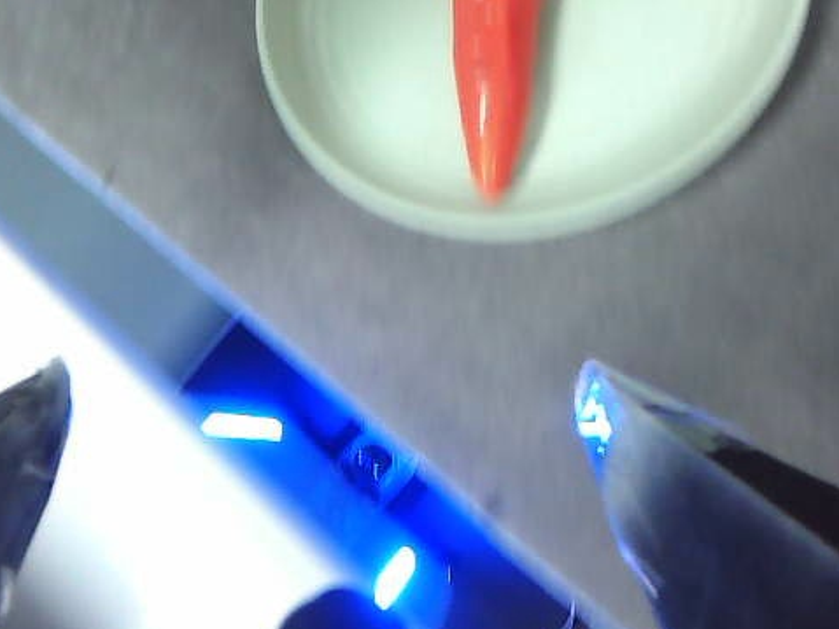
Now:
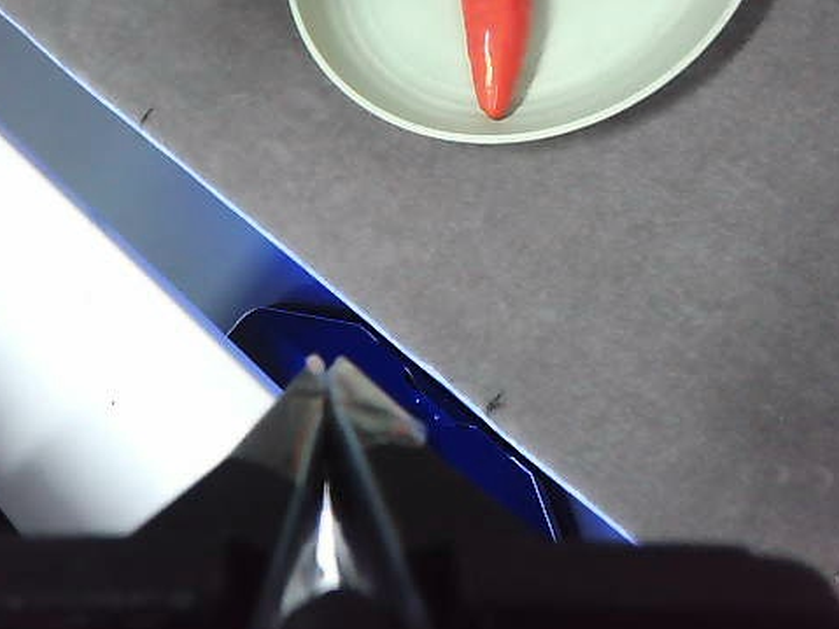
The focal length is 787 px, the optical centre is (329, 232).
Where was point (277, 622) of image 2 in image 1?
on the gripper
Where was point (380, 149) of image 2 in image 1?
[367, 223]
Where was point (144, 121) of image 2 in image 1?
[109, 179]
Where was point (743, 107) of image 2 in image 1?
[765, 186]
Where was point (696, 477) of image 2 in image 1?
hidden
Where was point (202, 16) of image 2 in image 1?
[169, 69]
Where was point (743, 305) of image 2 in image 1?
[767, 409]
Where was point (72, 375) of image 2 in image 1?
hidden
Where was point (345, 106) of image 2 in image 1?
[328, 173]
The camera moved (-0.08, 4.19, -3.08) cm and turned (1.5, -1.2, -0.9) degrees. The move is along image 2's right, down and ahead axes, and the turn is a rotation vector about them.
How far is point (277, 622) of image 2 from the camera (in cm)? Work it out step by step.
Match in image 1: it moves with the camera, so can't triangulate
Depth ≈ 8.2 cm
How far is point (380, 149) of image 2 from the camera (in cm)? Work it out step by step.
Match in image 1: (367, 223)
Lens distortion: small
With the camera's turn undone = (367, 223) rotated by (-1.5, 1.2, 0.9) degrees = (384, 244)
Disparity in y = 244 - 149 = 95 px
Pixels from centre = 244 - 232 = 12 px
Depth = (focal length * move down - pixels from centre * move ahead) / disparity = (787 * 4.19 - 12 * (-3.08)) / 95 = (3297.53 - (-36.96)) / 95 = 3334.49 / 95 = 35.1 cm
